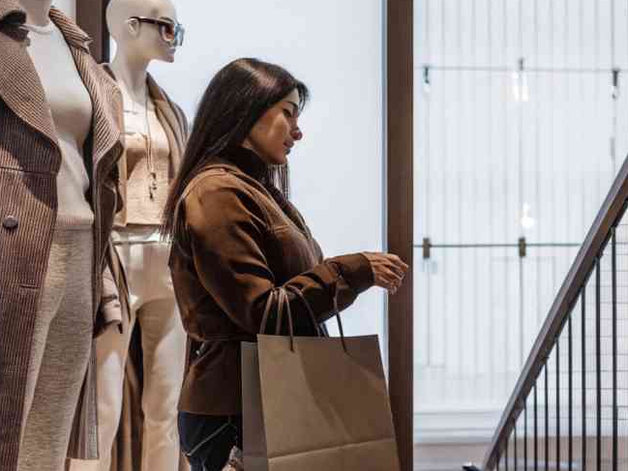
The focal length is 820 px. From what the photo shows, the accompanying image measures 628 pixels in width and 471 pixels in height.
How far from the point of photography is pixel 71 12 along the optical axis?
2.72 m

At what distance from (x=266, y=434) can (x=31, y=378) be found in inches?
17.6

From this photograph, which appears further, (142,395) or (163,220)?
(142,395)

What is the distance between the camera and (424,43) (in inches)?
196

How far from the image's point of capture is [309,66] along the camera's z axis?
2.84 metres

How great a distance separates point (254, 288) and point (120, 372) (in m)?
0.78

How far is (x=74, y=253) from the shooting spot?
60.6 inches

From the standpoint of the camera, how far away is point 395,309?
2771mm

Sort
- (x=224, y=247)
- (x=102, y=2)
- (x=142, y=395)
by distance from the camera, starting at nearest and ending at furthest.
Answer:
(x=224, y=247) < (x=142, y=395) < (x=102, y=2)

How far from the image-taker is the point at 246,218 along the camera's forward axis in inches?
58.3

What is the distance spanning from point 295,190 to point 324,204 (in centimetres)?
11

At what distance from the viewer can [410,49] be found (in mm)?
2820

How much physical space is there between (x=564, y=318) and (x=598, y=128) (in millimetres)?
3251

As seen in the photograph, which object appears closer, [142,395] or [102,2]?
[142,395]

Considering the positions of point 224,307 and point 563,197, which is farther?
point 563,197

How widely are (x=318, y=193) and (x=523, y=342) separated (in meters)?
2.53

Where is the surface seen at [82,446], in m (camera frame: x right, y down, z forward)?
(-0.50, 0.45, 1.73)

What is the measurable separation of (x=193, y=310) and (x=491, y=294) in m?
3.58

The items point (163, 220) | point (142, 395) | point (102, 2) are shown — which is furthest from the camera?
point (102, 2)

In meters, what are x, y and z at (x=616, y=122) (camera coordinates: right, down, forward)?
(1.85, -0.69, 5.08)

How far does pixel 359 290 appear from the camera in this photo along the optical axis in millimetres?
1530

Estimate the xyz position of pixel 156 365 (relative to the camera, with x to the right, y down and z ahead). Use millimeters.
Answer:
(-430, 353, 2209)

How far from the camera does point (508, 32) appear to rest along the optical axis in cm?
503
